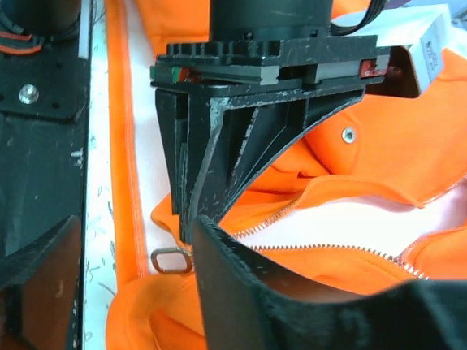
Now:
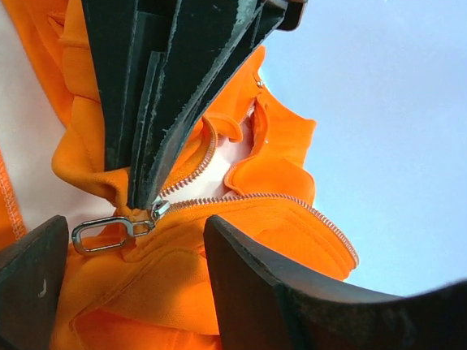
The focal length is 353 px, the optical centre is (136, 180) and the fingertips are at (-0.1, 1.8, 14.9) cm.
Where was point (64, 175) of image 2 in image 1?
[154, 216]
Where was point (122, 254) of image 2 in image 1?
[183, 275]
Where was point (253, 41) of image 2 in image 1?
[305, 123]
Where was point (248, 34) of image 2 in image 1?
[297, 120]
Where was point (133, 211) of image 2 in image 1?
[185, 245]
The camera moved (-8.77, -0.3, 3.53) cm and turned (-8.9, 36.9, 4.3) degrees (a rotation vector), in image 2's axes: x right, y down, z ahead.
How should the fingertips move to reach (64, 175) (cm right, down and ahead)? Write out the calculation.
Match in image 1: (154, 216)
Lens distortion: small
With the camera's turn undone = (154, 216) rotated by (8.9, -36.9, -4.3) degrees = (-101, 169)
Parallax in x = -101 - 64 = -165 px
Pixels from centre = -101 - 136 = -237 px
Depth = (focal length · move right - pixels from centre · move ahead) / parallax = (353 · (-8.77) - (-237) · 3.53) / (-165) = (-3095.81 - (-836.61)) / (-165) = -2259.2 / (-165) = 13.7 cm
Right of the camera = (x - centre x) · depth / focal length = (64 - 136) · 13.7 / 353 = -2.8 cm
Down from the camera = (y - centre y) · depth / focal length = (175 - 180) · 13.7 / 353 = -0.2 cm
Offset = (right, down, depth) - fingertips = (-2.8, -0.2, 13.7) - (-0.1, 1.8, 14.9) = (-2.7, -2.0, -1.2) cm
Would closing now pinch that exact spot? no
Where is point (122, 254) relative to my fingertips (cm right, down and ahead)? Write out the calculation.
Match in image 1: (183, 275)
Lens distortion: small
With the camera's turn undone = (183, 275) rotated by (8.9, -36.9, -4.3) degrees = (-54, 230)
Parallax in x = -54 - 122 = -176 px
Pixels from centre = -54 - 136 = -190 px
Depth = (focal length · move right - pixels from centre · move ahead) / parallax = (353 · (-8.77) - (-190) · 3.53) / (-176) = (-3095.81 - (-670.7)) / (-176) = -2425.11 / (-176) = 13.8 cm
Right of the camera = (x - centre x) · depth / focal length = (122 - 136) · 13.8 / 353 = -0.5 cm
Down from the camera = (y - centre y) · depth / focal length = (254 - 180) · 13.8 / 353 = 2.9 cm
Offset = (right, down, depth) - fingertips = (-0.5, 2.9, 13.8) - (-0.1, 1.8, 14.9) = (-0.4, 1.1, -1.1) cm
Would closing now pinch that exact spot? yes
